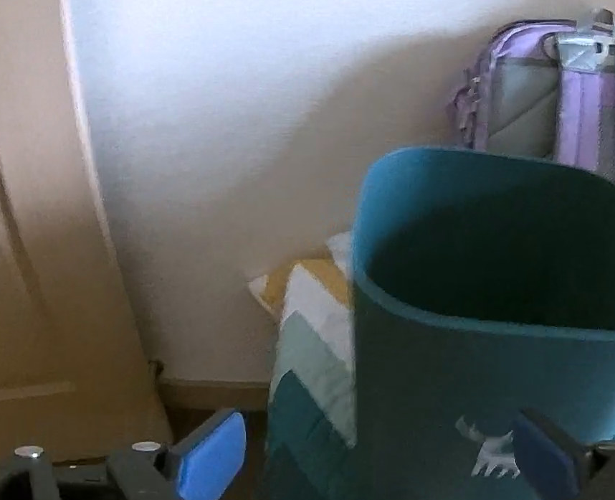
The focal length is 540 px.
can see the teal waste bin	yes
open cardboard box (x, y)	no open cardboard box in view
purple backpack pixel	x=601, y=112
camera-to-pixel x=545, y=469 distance	102 mm
